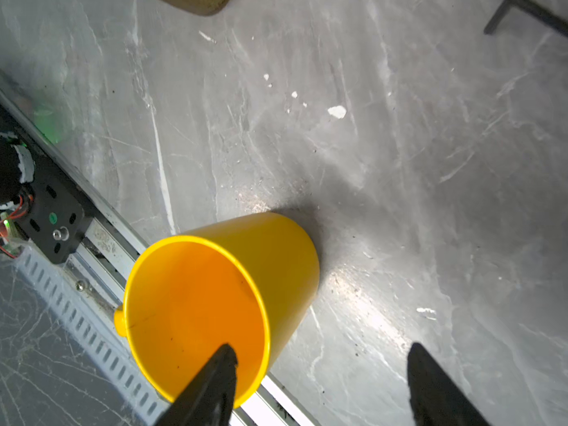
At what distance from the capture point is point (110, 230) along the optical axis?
0.286 meters

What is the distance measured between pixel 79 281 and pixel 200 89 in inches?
8.41

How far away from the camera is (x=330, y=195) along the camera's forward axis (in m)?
0.204

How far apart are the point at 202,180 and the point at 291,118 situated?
9.2 centimetres

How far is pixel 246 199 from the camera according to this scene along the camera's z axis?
9.04 inches

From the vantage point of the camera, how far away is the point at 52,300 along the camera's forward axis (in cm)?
31.5

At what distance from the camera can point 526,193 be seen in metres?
0.158

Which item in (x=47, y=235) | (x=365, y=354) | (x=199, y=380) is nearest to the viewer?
(x=199, y=380)

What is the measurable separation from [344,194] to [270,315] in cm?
10.7

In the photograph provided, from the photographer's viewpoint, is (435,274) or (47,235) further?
(47,235)

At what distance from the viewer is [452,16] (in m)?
0.162

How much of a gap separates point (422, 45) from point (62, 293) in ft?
1.275

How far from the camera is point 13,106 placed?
315 mm

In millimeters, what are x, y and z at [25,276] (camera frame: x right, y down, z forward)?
(-271, 62, 326)

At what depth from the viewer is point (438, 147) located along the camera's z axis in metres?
0.174

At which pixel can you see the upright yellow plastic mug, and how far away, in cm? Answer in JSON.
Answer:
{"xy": [213, 295], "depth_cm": 19.5}

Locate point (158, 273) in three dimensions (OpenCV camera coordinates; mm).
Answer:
(-66, 30, 158)

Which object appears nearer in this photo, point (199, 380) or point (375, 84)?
point (199, 380)
